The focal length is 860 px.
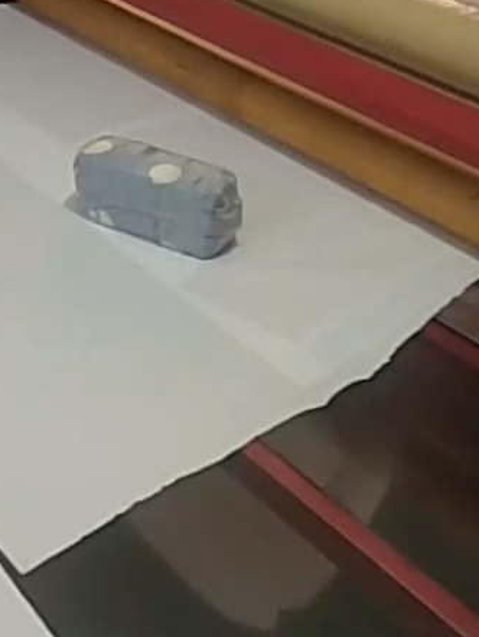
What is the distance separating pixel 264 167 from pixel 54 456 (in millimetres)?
600

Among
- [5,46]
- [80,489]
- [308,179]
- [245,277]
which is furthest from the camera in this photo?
[5,46]

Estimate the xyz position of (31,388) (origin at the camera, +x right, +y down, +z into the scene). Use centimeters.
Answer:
(-27.0, 9.0, 110.5)

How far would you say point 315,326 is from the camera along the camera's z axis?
1142mm

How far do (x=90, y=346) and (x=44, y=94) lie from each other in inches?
24.33

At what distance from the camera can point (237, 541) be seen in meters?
1.74

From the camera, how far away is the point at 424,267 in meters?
1.31

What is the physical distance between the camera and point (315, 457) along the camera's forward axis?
58.29 inches

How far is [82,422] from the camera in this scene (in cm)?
108.9

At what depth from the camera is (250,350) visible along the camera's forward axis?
1109 mm

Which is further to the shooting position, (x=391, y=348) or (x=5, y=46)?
(x=5, y=46)

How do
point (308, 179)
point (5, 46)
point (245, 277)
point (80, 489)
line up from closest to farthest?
point (80, 489), point (245, 277), point (308, 179), point (5, 46)

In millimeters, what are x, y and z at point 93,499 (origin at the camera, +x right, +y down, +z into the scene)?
(-177, 216, 1044)

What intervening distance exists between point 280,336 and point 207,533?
0.78 meters

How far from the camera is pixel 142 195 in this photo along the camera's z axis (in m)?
1.19

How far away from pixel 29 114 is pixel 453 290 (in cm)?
77.7

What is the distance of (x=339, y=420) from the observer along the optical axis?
1.48 meters

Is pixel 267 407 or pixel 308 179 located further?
pixel 308 179

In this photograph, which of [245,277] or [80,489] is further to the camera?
[245,277]

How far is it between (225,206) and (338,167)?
38.4 cm

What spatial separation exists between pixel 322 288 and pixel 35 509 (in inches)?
18.95

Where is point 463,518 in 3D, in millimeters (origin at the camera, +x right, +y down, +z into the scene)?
(350, 312, 1445)

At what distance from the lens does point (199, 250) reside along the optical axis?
1.20m
